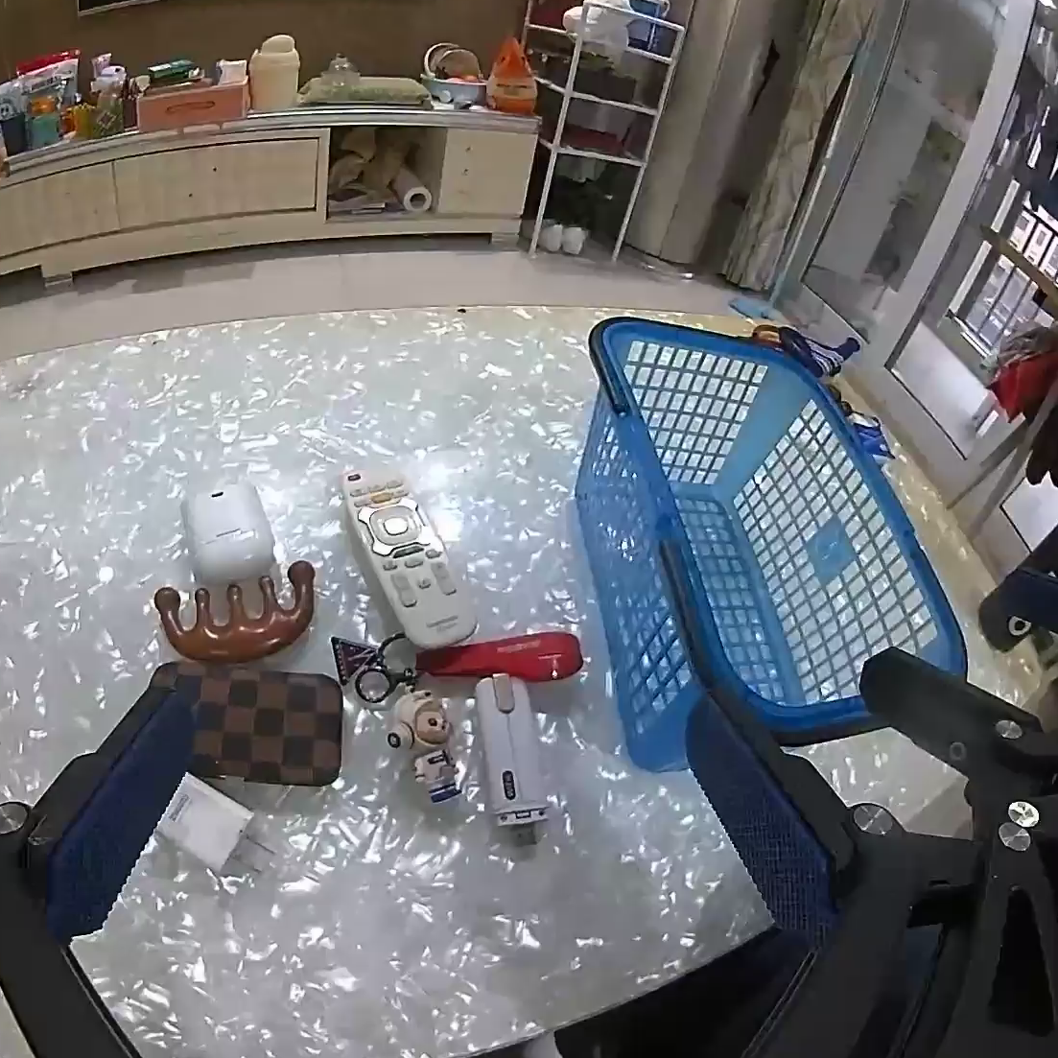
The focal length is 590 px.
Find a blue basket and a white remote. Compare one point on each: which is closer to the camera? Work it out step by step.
Blue basket: pixel (725, 468), depth ≈ 42.1 cm
White remote: pixel (411, 563), depth ≈ 34.1 cm
Comparison: 34.1 < 42.1
Answer: white remote
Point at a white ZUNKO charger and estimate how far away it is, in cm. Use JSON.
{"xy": [506, 718], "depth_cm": 30.1}
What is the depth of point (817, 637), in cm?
32.5
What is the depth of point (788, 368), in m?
0.35
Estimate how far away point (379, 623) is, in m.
0.34
